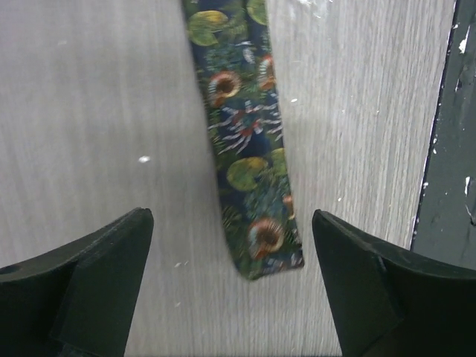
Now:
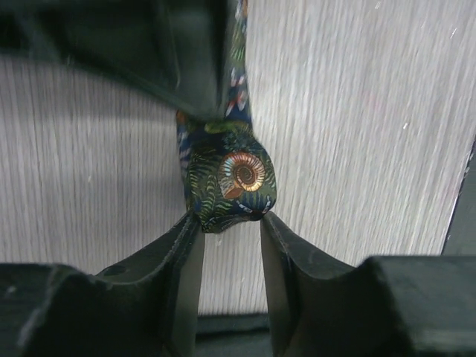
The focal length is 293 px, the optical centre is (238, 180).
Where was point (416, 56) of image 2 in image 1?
[341, 137]
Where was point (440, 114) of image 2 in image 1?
[376, 185]
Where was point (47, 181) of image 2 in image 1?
hidden
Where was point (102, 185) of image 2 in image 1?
hidden
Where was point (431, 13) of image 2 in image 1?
[350, 99]
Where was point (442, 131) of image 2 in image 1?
[380, 200]
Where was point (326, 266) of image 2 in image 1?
on the gripper
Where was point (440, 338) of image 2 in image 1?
on the gripper
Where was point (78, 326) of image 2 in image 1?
on the gripper
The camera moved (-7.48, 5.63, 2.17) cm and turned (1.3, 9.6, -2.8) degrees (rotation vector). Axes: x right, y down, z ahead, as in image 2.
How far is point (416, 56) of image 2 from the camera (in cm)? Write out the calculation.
Match in image 1: (341, 137)
Lens distortion: small
Corrected for the turn = (341, 137) rotated by (-1.3, -9.6, 2.8) degrees = (290, 149)
Parallax in x = 290 − 416 = -126 px
Pixels from centre = 290 − 238 = 52 px
Depth = (focal length × move right − pixels from centre × move ahead) ÷ parallax = (293 × (-7.48) − 52 × 2.17) ÷ (-126) = (-2191.64 − 112.84) ÷ (-126) = -2304.48 ÷ (-126) = 18.3 cm
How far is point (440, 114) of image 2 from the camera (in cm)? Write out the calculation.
Match in image 1: (376, 185)
Lens distortion: small
Corrected for the turn = (376, 185) rotated by (-1.3, -9.6, 2.8) degrees = (319, 196)
Parallax in x = 319 − 440 = -121 px
Pixels from centre = 319 − 238 = 81 px
Depth = (focal length × move right − pixels from centre × move ahead) ÷ parallax = (293 × (-7.48) − 81 × 2.17) ÷ (-121) = (-2191.64 − 175.77) ÷ (-121) = -2367.41 ÷ (-121) = 19.6 cm
